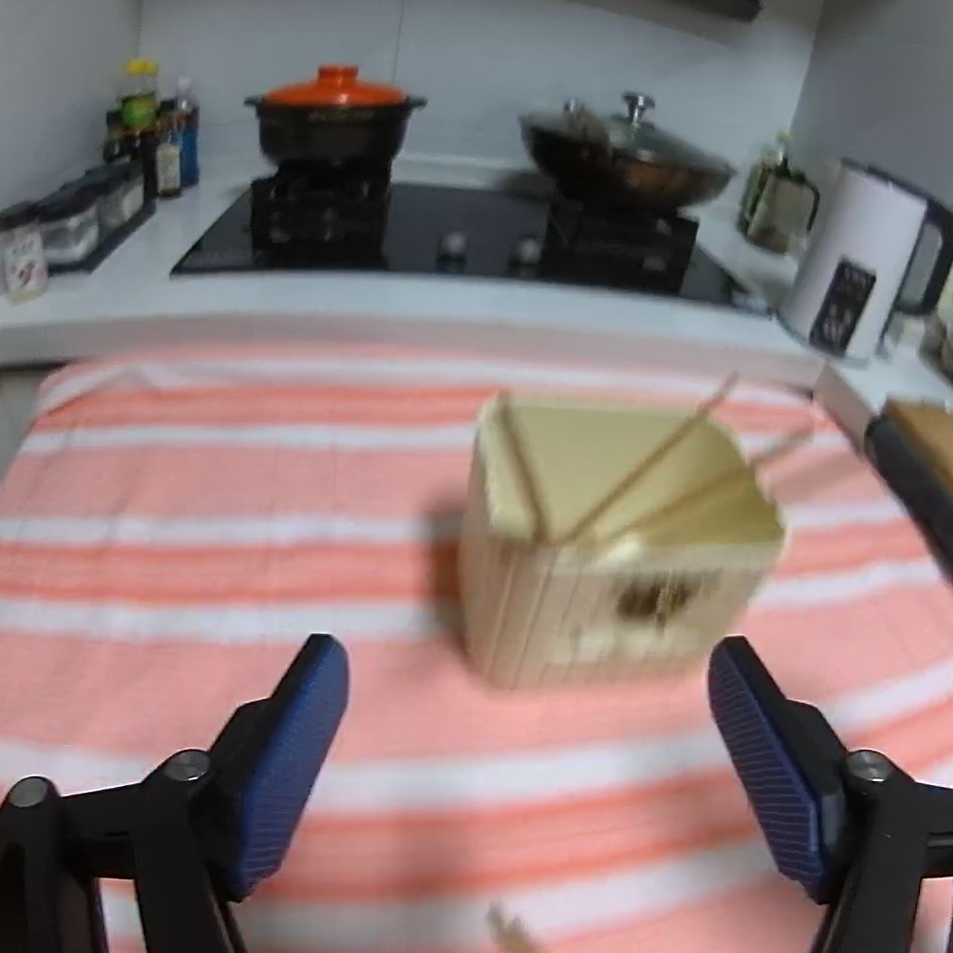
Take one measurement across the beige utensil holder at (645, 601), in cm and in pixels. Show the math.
Real size ≈ 16.7 cm
Opposite edges: (614, 679), (631, 404)
Apparent size = √((631 - 614)² + (679 - 404)²) = 276 px
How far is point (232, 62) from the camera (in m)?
0.752
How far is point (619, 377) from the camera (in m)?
0.614
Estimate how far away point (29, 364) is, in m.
0.494
